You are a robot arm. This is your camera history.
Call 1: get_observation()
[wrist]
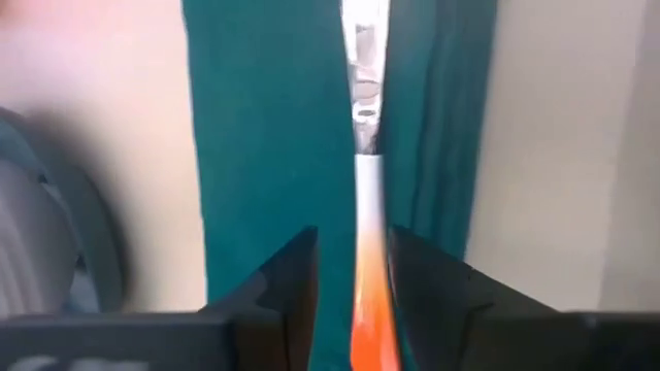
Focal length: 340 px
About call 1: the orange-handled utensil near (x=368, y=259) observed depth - 12.7 centimetres.
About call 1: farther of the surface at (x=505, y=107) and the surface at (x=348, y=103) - The surface at (x=348, y=103).
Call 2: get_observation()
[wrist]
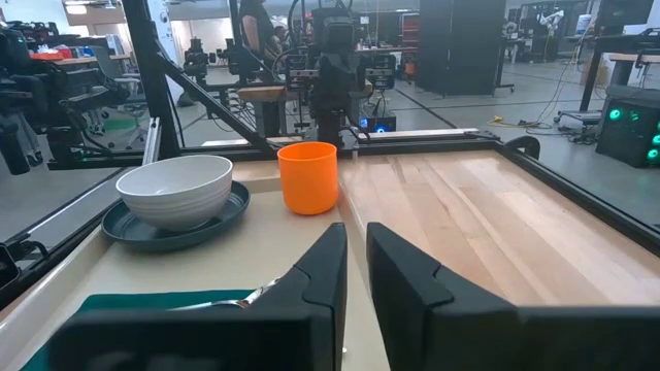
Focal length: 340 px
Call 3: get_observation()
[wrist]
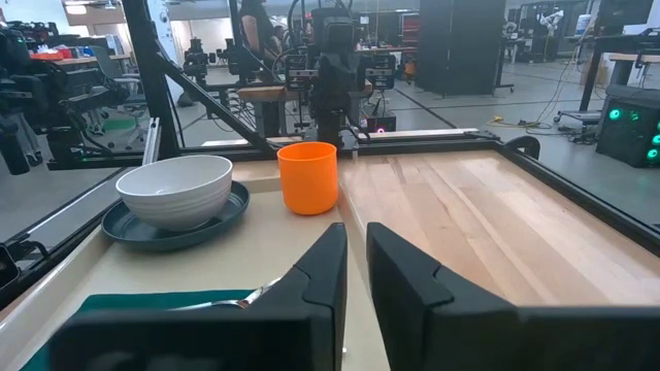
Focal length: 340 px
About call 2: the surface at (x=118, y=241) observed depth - 41.4 centimetres.
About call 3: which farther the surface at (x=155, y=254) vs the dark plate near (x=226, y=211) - The dark plate near (x=226, y=211).
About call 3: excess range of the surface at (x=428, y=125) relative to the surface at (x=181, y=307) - 370.4 centimetres.
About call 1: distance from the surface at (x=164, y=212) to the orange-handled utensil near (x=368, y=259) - 14.6 centimetres.
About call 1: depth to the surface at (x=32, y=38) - 22.9 centimetres.
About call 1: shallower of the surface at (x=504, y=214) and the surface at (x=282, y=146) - The surface at (x=504, y=214).
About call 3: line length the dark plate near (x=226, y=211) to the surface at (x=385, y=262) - 43.9 centimetres.
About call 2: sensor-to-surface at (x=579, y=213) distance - 46.8 centimetres.
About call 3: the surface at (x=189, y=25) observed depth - 467.7 centimetres.
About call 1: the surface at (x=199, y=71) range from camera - 15.7 centimetres.
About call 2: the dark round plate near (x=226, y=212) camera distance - 48.8 centimetres.
